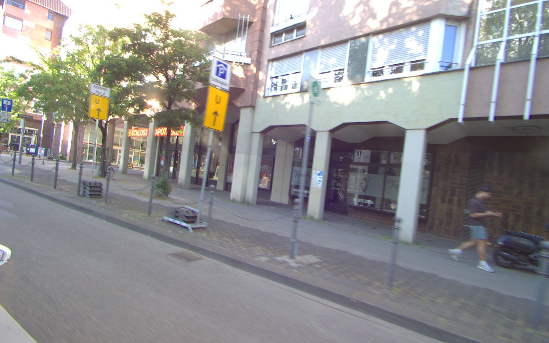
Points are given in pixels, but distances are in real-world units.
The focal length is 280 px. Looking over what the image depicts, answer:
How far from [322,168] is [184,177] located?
916 cm

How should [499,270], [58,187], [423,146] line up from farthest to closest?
[58,187]
[423,146]
[499,270]

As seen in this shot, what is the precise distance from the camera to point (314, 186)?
10202 millimetres

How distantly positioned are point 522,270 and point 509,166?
3470 millimetres

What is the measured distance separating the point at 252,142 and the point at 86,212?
697 cm

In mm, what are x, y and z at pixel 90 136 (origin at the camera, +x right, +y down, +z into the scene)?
(-26315, -5787, 39999)

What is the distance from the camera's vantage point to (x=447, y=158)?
31.3 ft

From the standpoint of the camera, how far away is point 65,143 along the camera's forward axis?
38470mm

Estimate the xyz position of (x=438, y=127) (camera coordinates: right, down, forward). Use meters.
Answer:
(4.54, -1.38, 7.88)

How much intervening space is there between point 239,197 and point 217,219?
4.77 meters

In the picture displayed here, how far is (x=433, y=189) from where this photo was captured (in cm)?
975

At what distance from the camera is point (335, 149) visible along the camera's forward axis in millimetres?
13406

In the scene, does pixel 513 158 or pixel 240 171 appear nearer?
pixel 513 158

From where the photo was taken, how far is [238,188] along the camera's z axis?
1276cm

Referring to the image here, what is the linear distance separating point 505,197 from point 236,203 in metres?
9.46

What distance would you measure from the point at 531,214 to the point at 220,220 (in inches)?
346

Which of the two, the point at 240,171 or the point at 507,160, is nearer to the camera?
the point at 507,160

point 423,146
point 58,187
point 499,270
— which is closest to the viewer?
point 499,270

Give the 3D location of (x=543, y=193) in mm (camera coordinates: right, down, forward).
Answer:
(7499, 389, 7888)

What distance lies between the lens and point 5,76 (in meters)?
36.8

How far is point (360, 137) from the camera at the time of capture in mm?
11145

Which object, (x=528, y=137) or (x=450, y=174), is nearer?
(x=528, y=137)

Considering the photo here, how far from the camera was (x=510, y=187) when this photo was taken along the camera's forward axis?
840 centimetres
